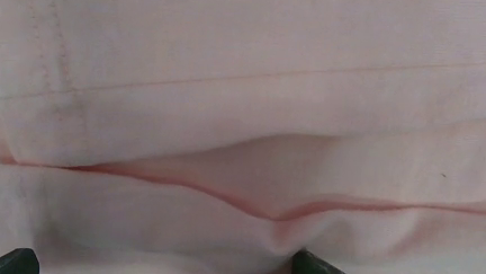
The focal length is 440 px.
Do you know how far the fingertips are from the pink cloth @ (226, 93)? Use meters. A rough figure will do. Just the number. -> 0.06
